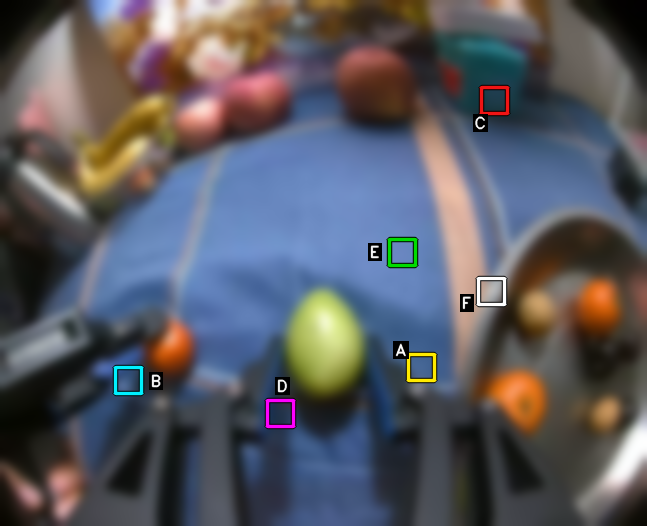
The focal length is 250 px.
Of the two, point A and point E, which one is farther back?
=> Point E
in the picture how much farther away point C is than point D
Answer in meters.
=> 0.023 m
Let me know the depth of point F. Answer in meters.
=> 0.092 m
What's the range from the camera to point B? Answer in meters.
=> 0.158 m
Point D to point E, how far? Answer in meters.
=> 0.117 m
